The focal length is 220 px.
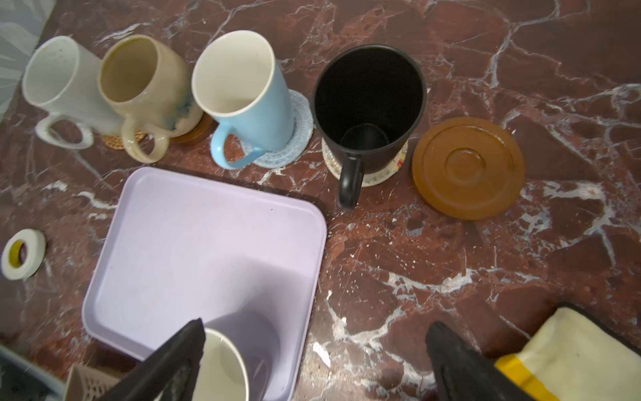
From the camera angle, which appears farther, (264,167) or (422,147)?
(264,167)

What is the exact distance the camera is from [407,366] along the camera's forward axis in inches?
9.09

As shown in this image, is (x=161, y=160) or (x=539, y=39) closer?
(x=539, y=39)

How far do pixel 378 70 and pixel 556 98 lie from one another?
21.5cm

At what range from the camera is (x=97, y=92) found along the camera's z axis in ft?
0.962

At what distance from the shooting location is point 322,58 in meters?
0.321

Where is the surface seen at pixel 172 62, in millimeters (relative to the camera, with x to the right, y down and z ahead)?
(-162, -152, 263)

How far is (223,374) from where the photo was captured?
251mm

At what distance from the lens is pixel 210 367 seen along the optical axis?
0.243m

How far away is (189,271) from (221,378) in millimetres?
124

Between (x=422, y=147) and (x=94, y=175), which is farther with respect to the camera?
(x=94, y=175)

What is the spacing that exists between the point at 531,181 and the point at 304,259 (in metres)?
0.257

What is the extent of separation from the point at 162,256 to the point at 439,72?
428 millimetres

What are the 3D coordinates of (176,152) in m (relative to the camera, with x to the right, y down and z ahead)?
(-0.205, -0.070, 0.344)

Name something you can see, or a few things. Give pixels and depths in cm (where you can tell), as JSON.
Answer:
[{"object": "light-blue cup", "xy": [243, 87], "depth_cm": 26.8}, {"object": "beige cup", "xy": [145, 79]}, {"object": "black cup", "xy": [367, 104], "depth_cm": 24.2}, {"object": "white cup", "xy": [58, 79], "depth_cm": 31.5}]

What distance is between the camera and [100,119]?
0.313 meters

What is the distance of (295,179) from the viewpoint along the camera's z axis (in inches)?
11.60

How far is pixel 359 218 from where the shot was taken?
269 millimetres
